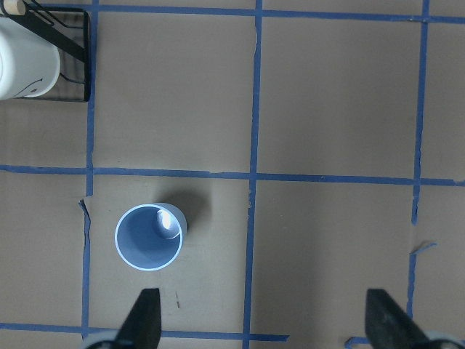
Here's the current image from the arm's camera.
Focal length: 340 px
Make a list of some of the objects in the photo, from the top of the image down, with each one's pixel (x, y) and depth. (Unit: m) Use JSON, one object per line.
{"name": "black wire rack", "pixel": [68, 29], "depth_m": 0.483}
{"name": "white mug", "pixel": [30, 65], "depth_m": 0.365}
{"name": "blue plastic cup", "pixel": [149, 237], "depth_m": 0.478}

